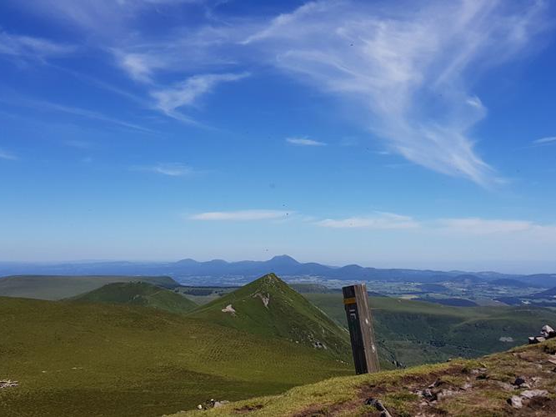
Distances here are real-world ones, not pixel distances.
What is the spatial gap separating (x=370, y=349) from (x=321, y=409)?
4430 millimetres

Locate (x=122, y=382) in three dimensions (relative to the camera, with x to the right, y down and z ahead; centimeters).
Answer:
(-2544, 2884, 7572)

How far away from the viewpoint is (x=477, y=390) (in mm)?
16820

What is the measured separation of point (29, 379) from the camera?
7298 centimetres

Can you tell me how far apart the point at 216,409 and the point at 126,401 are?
156 feet

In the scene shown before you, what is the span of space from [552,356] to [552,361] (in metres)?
1.03

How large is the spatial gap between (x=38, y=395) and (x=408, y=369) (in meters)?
58.5

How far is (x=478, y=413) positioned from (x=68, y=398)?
61133 millimetres

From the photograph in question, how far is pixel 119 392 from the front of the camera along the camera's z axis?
67.2 m

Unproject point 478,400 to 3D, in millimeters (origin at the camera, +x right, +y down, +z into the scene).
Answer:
(7384, 7069, 15584)

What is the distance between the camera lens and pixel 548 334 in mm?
25852

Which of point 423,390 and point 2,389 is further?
point 2,389

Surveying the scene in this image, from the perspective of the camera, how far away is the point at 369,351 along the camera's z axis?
1985 centimetres

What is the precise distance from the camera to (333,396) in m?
17.8

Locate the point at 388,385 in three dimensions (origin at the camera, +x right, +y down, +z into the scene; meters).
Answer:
(4.81, 7.67, 18.69)

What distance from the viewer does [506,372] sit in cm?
1874

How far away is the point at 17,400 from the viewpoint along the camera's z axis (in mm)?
58697

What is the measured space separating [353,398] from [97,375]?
244 feet

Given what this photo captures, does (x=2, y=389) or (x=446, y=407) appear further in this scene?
(x=2, y=389)

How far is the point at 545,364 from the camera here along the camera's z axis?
20.0 meters

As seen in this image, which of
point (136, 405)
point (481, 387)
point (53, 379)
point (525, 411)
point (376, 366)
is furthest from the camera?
point (53, 379)

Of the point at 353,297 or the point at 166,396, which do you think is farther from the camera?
the point at 166,396

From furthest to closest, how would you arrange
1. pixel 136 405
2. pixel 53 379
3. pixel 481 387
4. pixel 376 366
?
pixel 53 379 > pixel 136 405 > pixel 376 366 > pixel 481 387
